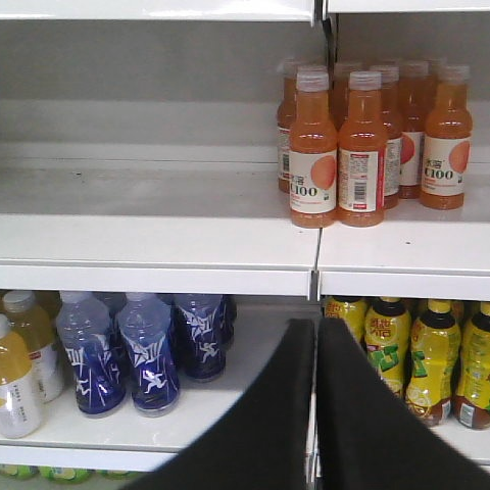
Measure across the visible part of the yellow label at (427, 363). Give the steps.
Physical span ≈ 5.3 cm
Edge pixels: (413, 362), (452, 367)
Span in the image = √((452 - 413)² + (367 - 362)²) = 39 px
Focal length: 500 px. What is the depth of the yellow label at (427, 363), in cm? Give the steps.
Distance = focal length · physical span / span in the image = 500 · 5.3 / 39 = 67.9 cm
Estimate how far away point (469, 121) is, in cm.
69.0
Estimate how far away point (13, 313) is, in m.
0.71
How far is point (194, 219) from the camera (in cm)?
70.4
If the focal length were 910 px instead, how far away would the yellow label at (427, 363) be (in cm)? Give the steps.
Distance = focal length · physical span / span in the image = 910 · 5.3 / 39 = 123.7 cm
